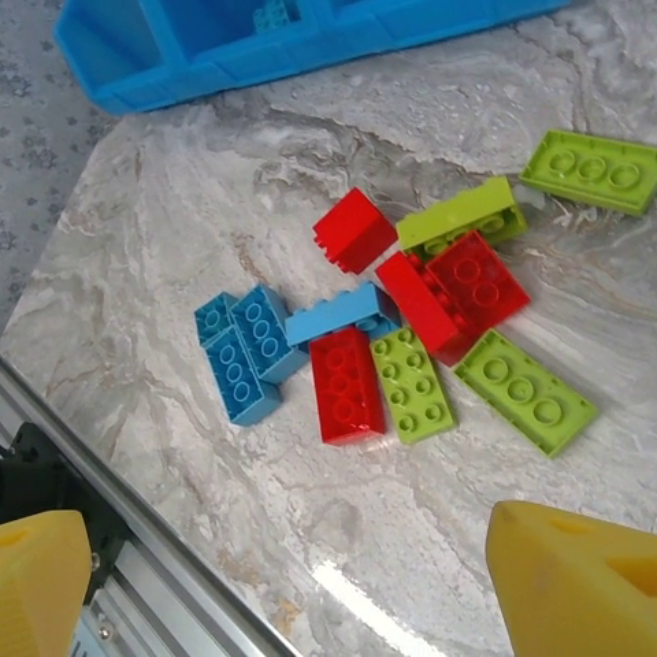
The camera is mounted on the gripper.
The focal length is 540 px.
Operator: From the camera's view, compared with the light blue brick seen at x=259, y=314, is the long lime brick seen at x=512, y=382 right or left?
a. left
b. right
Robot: b
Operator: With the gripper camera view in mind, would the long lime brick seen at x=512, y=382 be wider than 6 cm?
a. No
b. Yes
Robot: a
